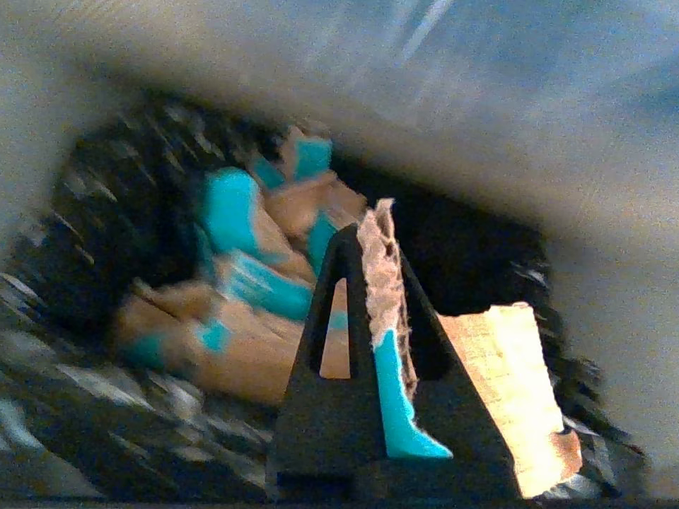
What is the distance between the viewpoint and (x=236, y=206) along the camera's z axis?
41.8cm

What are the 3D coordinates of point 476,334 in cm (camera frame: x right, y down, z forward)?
(3.9, 2.3, 13.1)

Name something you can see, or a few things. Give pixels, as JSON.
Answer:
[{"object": "black liner", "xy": [102, 213]}]

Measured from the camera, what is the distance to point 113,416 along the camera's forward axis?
0.201 m

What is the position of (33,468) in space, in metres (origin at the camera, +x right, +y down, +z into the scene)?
(-0.357, 0.250, 0.513)

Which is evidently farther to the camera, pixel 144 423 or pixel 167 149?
pixel 167 149

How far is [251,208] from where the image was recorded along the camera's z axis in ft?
1.387

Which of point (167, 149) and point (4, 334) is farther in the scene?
point (167, 149)

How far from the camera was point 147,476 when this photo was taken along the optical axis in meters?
0.214

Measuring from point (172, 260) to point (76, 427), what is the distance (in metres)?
0.200

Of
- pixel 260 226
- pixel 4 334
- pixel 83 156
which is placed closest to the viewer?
pixel 4 334

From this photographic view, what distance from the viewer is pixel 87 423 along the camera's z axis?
20.5 centimetres

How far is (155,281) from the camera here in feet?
1.268

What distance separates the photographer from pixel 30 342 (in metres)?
0.197

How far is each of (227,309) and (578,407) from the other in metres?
0.214

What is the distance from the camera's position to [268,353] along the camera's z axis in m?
0.286

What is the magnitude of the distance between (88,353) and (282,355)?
11.7cm

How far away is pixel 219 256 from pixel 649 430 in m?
0.371
